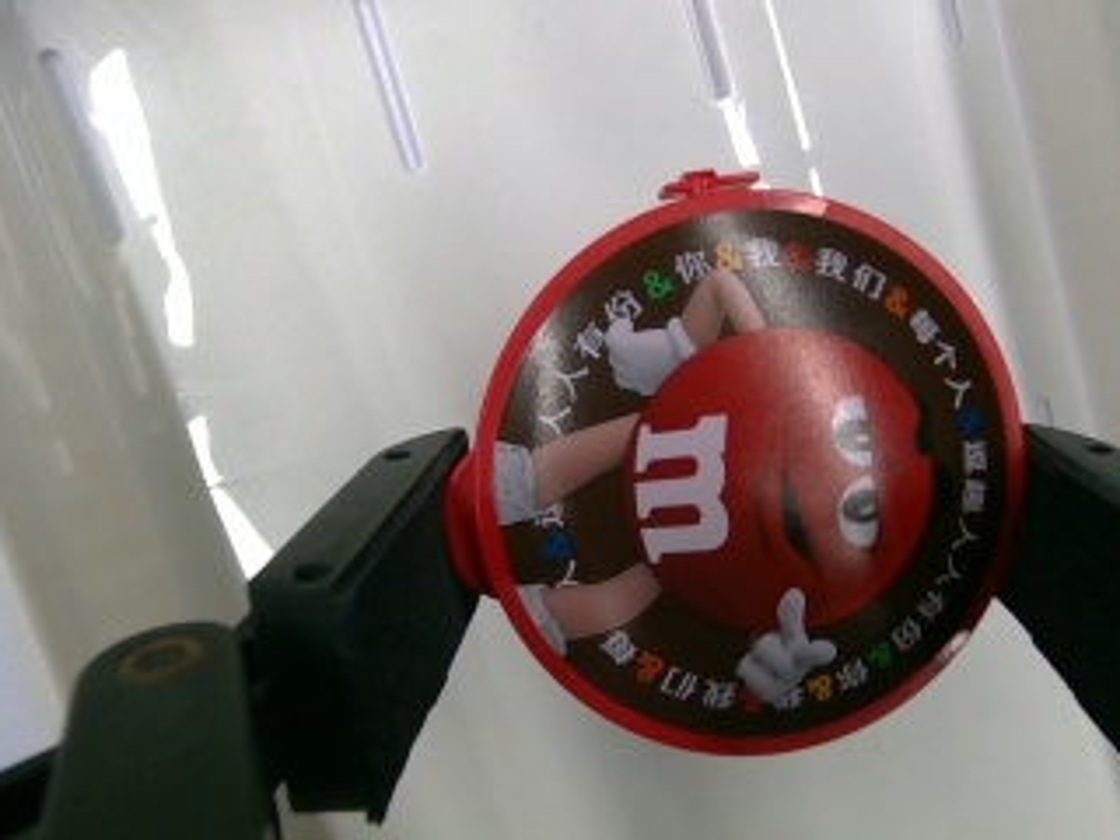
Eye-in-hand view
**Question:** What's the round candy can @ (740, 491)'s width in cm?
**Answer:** 5.7

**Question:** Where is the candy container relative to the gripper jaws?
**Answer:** Between the two jaws

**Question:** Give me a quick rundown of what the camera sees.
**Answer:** A round red container with a brown label sits between two black gripper jaws. The label shows a red cartoon candy character with a white letter m, ringed by Chinese characters and colored ampersands. Behind it is a glossy whitish surface with raised ridges and bright reflections.

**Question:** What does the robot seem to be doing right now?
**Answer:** It seems to be grasping a round candy container with its gripper.

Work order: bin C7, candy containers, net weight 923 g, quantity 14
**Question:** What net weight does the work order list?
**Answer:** 923 g

